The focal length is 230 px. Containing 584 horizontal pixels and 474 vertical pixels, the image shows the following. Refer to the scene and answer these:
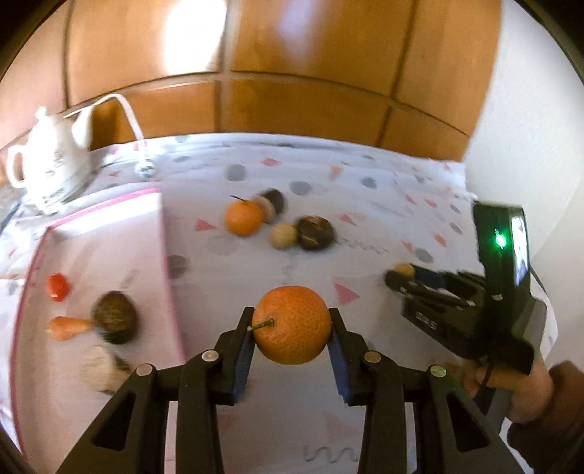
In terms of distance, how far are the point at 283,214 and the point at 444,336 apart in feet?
0.733

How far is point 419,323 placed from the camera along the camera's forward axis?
14.2cm

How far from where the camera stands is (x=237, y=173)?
31.2 cm

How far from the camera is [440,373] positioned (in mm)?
60

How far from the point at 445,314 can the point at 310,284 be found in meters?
0.123

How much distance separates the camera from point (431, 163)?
0.494 meters

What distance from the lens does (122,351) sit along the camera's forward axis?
4.92 inches

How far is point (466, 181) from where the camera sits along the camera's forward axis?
21.95 inches

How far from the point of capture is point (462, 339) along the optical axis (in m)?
0.105

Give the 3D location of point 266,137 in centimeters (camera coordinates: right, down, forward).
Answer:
(-4.8, -23.8, 41.7)

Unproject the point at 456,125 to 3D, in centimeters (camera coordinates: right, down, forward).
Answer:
(51.4, -39.2, 46.2)

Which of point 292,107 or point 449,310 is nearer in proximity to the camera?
point 449,310

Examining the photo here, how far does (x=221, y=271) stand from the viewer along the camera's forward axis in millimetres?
201

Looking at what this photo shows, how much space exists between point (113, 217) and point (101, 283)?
0.099 meters

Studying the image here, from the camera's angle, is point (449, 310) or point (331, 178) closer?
point (449, 310)

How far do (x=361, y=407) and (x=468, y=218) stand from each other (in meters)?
0.484

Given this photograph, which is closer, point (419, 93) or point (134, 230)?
point (134, 230)

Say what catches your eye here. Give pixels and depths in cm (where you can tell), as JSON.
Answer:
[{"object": "shallow tray", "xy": [134, 255], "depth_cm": 18.9}, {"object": "small tan ball", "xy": [283, 235], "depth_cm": 22.8}, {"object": "dark brown round fruit", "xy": [115, 317], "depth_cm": 12.1}, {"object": "small red fruit", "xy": [58, 287]}, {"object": "dark wrinkled fruit", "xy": [315, 232], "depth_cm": 23.3}, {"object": "orange", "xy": [292, 325], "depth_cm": 9.2}]
